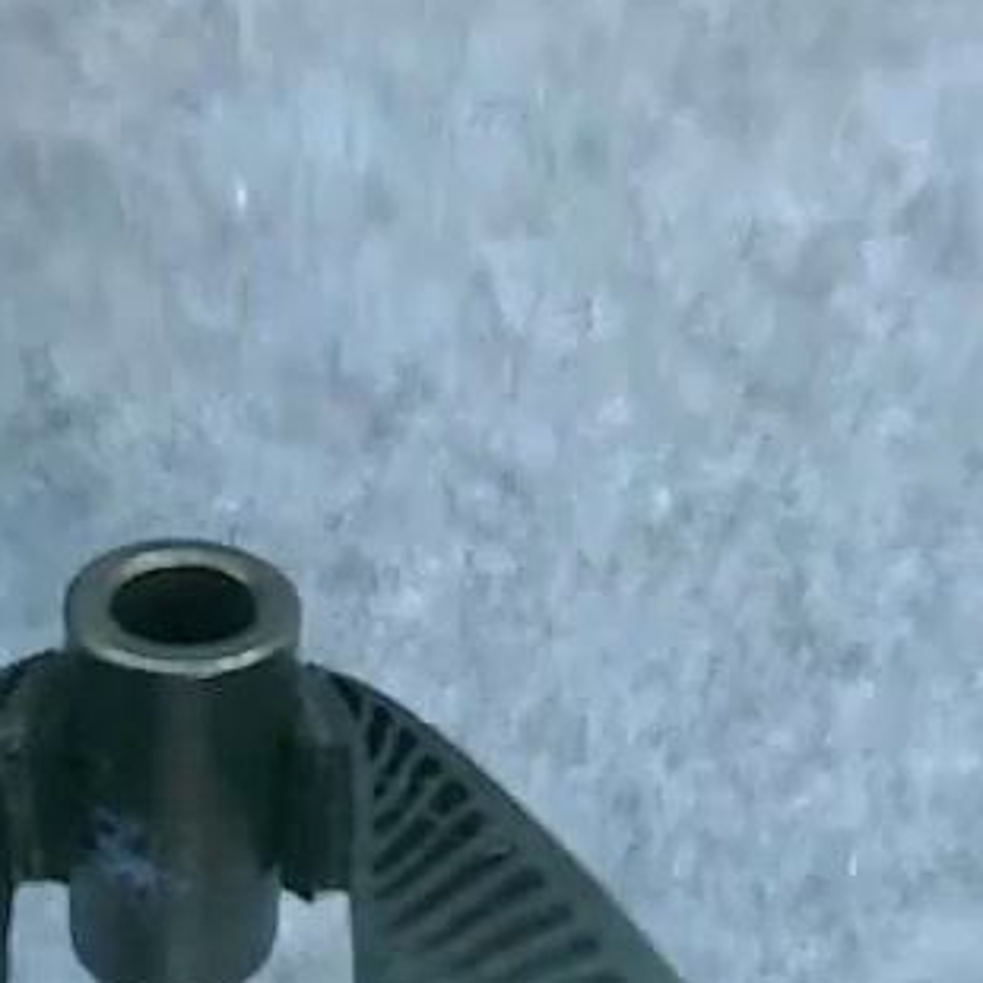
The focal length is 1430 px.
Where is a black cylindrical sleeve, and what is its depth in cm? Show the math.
Pixel: (175, 787)
Opposite edges: (74, 772), (283, 772)
Apparent span = 283 - 74 = 209 px
True span ~ 1.6 cm
Distance = focal length * true span / apparent span = 1430 * 1.6 / 209 = 10.9 cm
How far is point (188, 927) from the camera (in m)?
0.116
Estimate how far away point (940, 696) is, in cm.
16.6
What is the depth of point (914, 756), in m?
0.165
